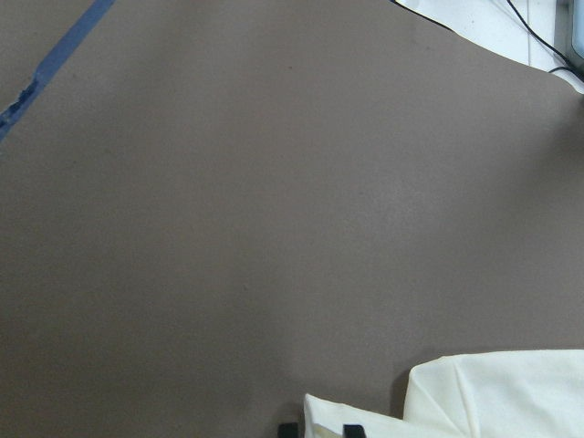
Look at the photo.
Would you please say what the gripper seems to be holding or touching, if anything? The gripper's dark fingertips appear to be at the edge of the white fabric, though it isn't clear whether they are gripping it.
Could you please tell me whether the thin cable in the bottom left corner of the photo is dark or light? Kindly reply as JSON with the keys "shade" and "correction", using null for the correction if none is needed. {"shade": "dark", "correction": "The thin cable is in the top right corner of the photo, not the bottom left."}
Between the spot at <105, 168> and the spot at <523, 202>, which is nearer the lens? the spot at <105, 168>
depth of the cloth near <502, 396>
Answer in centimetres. 22.3cm
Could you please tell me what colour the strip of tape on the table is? Blue
